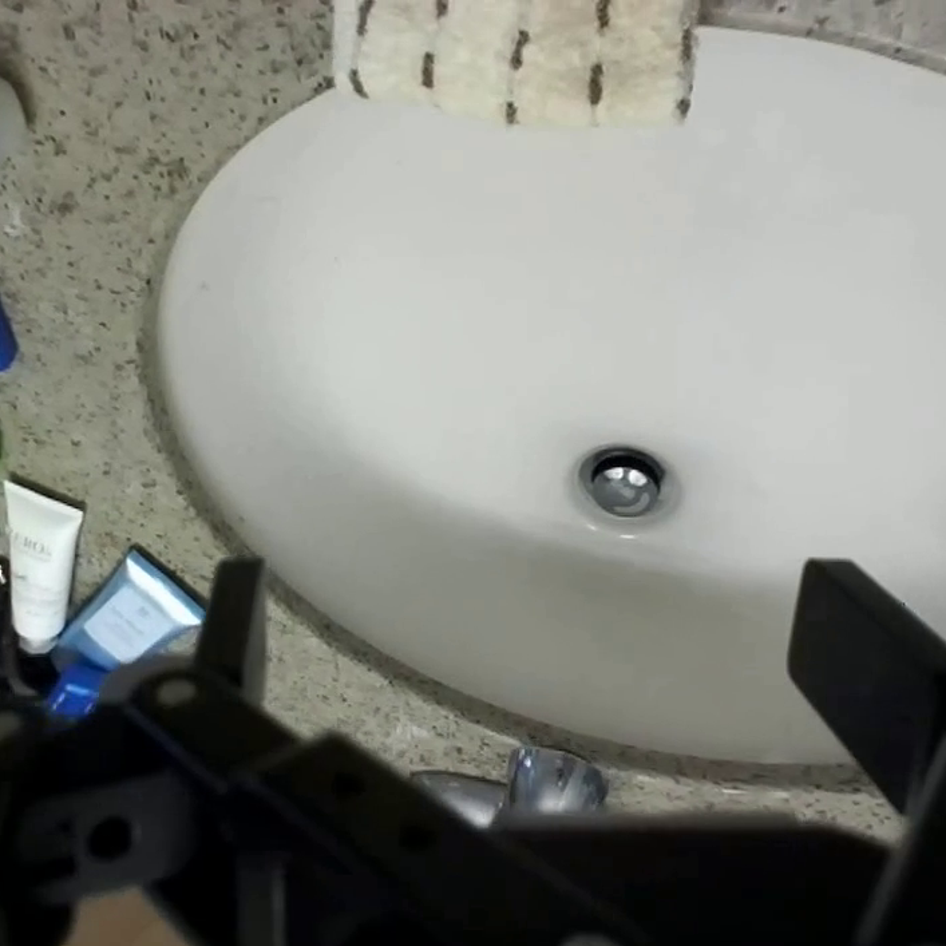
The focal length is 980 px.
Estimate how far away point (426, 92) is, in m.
0.289
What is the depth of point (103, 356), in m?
0.454
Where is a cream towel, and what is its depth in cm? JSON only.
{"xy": [515, 62], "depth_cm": 27.5}
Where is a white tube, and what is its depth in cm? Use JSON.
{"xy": [46, 519], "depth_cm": 53.4}
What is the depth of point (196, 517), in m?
0.505
